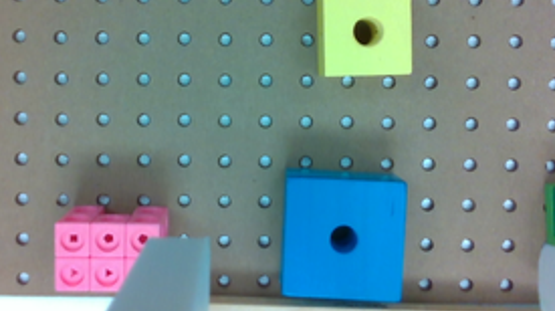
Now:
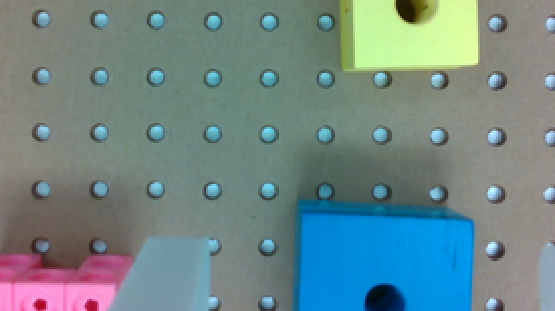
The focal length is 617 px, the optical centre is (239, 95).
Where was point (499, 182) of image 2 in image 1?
[431, 156]
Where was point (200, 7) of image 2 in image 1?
[216, 28]
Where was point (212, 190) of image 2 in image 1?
[225, 161]
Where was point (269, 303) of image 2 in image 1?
[265, 241]
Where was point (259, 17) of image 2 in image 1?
[258, 36]
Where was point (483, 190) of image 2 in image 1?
[419, 161]
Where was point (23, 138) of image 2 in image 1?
[89, 123]
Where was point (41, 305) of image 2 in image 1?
[109, 238]
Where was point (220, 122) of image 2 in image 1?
[230, 112]
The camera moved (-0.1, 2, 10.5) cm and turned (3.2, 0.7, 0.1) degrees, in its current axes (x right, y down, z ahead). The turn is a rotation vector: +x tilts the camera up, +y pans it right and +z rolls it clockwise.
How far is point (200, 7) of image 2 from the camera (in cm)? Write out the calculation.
Match in image 1: (216, 28)
Lens distortion: small
Without the rotation = (216, 28) rotated by (-3.2, -0.7, -0.1) degrees = (208, 63)
Parallax in y = 63 − 7 = 56 px
Pixels from centre = 63 − 95 = -32 px
Depth = (focal length × move down − pixels from centre × move ahead) ÷ parallax = (617 × 2 − (-32) × 10.5) ÷ 56 = (1234 − (-336)) ÷ 56 = 1570 ÷ 56 = 28.0 cm
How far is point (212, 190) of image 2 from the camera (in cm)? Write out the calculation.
Match in image 1: (225, 161)
Lens distortion: small
Without the rotation = (225, 161) rotated by (-3.2, -0.7, -0.1) degrees = (217, 196)
Parallax in y = 196 − 190 = 6 px, too small to triangulate
Estimated depth ≈ 27.9 cm
